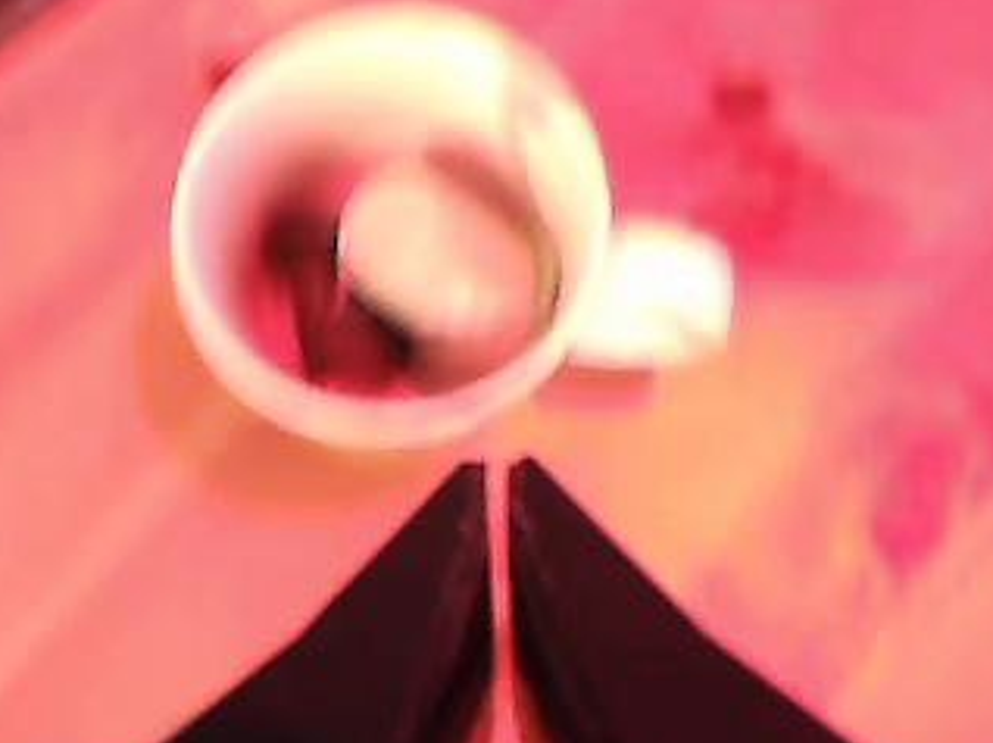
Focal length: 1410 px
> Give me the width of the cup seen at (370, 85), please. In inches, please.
3.3 in
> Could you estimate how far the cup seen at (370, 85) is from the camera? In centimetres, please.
29.1 cm
